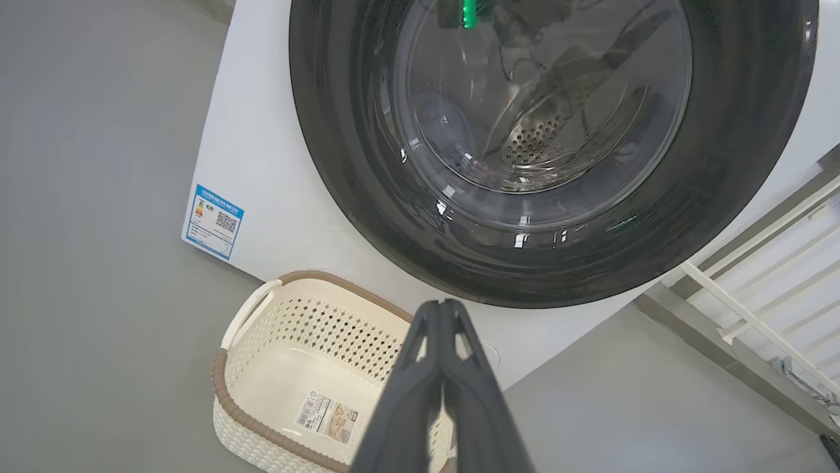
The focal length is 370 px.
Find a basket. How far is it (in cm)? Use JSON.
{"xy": [315, 335], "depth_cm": 52.4}
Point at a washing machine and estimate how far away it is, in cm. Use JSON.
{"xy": [492, 140], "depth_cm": 41.2}
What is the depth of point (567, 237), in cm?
43.0
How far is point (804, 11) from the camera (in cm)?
26.1
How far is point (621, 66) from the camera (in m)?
0.35
